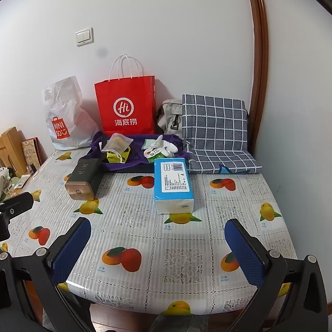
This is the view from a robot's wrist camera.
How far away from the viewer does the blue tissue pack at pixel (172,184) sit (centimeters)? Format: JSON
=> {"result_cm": 37.4}
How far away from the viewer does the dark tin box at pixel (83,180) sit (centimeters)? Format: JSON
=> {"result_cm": 37.8}
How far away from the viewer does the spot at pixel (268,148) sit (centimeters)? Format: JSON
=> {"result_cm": 61.4}
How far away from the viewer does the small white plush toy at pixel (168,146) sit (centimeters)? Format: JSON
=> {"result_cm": 52.4}
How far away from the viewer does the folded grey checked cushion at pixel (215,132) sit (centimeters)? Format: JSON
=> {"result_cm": 57.3}
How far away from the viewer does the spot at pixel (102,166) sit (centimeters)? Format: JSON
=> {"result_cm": 47.1}
